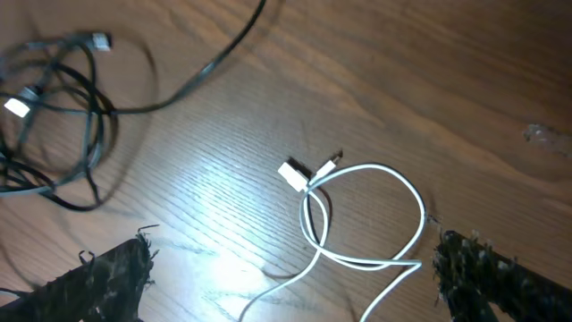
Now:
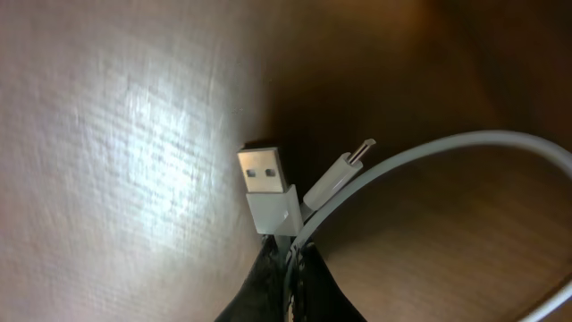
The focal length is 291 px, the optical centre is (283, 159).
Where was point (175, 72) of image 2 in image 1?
[271, 113]
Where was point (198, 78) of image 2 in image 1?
[278, 114]
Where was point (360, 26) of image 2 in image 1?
[321, 95]
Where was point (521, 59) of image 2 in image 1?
[370, 97]
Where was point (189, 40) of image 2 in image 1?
[275, 104]
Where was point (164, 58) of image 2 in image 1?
[269, 110]
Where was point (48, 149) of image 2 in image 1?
[233, 141]
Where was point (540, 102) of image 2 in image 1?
[382, 109]
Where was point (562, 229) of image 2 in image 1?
[414, 156]
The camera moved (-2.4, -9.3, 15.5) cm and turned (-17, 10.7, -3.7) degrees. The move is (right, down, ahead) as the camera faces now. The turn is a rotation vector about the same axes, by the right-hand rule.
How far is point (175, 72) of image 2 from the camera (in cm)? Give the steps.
In image 1: (271, 113)
Lens distortion: small
Without the rotation = (271, 113) rotated by (17, -10.7, 3.7) degrees = (218, 12)
Shift in y = 12 − 72 = -60 px
Pixels from centre = 12 − 159 = -147 px
Depth = (focal length × move down − pixels from centre × move ahead) ÷ shift = (291 × (-9.3) − (-147) × 15.5) ÷ (-60) = (-2706.3 − (-2278.5)) ÷ (-60) = -427.8 ÷ (-60) = 7.1 cm
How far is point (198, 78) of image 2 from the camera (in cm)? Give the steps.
In image 1: (278, 114)
Lens distortion: small
Without the rotation = (278, 114) rotated by (17, -10.7, 3.7) degrees = (226, 14)
Shift in y = 14 − 78 = -64 px
Pixels from centre = 14 − 159 = -145 px
Depth = (focal length × move down − pixels from centre × move ahead) ÷ shift = (291 × (-9.3) − (-145) × 15.5) ÷ (-64) = (-2706.3 − (-2247.5)) ÷ (-64) = -458.8 ÷ (-64) = 7.2 cm
